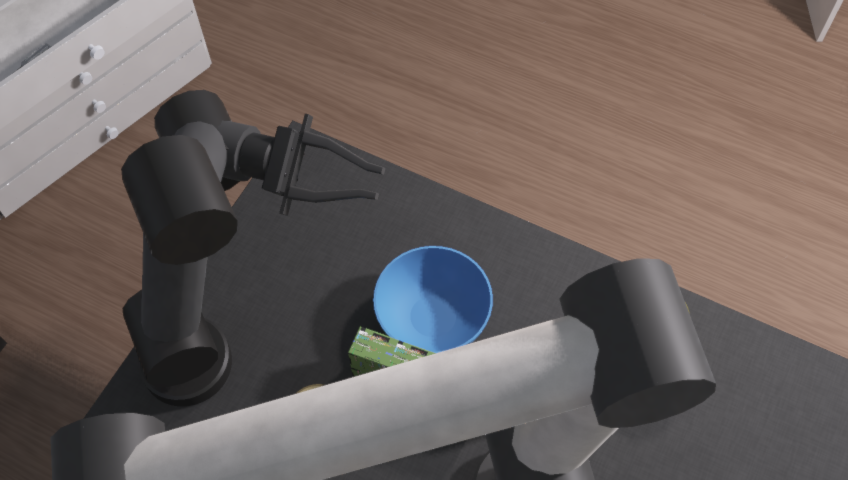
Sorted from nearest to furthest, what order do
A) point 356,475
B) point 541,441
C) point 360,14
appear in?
point 541,441 → point 356,475 → point 360,14

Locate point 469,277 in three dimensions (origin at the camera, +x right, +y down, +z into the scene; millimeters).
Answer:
(65, 54, 1448)

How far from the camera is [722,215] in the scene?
227.0 cm

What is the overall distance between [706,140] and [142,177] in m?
1.630

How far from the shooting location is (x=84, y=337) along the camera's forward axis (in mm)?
2142

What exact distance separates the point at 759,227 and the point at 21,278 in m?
1.638

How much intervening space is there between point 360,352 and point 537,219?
1.015 metres

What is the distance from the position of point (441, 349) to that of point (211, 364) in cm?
31.6

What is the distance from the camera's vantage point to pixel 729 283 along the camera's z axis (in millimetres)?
2188

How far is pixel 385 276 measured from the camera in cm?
142.7

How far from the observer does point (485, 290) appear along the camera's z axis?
142.2 cm

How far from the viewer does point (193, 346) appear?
127.4cm

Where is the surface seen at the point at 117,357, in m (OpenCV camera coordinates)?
(-0.644, 0.247, 2.119)

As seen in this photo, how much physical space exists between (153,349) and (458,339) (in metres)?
0.418

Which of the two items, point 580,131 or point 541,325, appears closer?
point 541,325

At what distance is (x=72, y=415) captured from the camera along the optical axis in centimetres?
205.8

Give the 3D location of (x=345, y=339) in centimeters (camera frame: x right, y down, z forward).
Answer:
(-11.2, 14.2, 143.9)

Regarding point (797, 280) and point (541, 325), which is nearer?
point (541, 325)

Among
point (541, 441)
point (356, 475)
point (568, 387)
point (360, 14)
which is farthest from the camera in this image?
point (360, 14)

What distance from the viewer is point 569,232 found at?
225.3 centimetres

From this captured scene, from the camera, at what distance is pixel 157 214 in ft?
3.413

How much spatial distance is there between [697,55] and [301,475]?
1883mm

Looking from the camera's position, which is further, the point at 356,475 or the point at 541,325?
the point at 356,475
